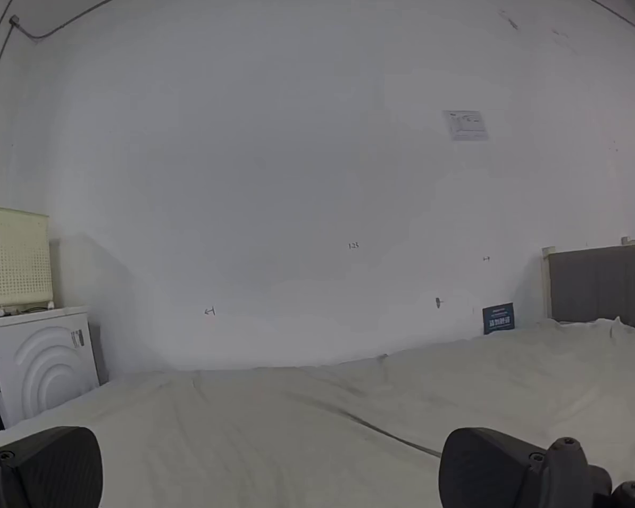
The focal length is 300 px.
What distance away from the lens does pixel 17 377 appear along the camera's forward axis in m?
0.606

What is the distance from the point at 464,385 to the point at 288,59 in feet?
5.046

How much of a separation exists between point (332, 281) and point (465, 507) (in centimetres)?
118.6

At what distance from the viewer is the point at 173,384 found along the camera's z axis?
3.096 ft

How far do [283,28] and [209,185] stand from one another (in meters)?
0.975

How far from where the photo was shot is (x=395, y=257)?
1.256m

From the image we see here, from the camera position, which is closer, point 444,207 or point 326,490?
point 326,490

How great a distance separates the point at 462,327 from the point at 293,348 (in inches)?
29.37

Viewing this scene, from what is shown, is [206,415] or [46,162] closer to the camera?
[206,415]

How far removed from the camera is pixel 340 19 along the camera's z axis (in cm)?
136.5

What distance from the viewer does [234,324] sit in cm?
122.1

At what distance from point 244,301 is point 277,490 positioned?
2.970 ft

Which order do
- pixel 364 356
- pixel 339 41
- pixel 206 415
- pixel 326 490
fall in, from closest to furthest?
pixel 326 490, pixel 206 415, pixel 364 356, pixel 339 41

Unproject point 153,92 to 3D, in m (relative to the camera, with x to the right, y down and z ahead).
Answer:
(-0.825, -0.884, 1.309)

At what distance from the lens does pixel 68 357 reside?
904 millimetres

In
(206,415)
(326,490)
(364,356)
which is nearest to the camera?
(326,490)

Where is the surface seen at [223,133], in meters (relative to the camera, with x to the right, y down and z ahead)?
(-0.417, -0.568, 1.290)

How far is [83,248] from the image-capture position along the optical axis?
4.087 feet

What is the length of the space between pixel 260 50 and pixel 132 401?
1.665 m

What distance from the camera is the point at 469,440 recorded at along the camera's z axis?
2.77 inches

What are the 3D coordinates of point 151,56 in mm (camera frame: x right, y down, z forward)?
(-882, -1168, 1330)

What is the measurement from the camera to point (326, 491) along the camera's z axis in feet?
1.229
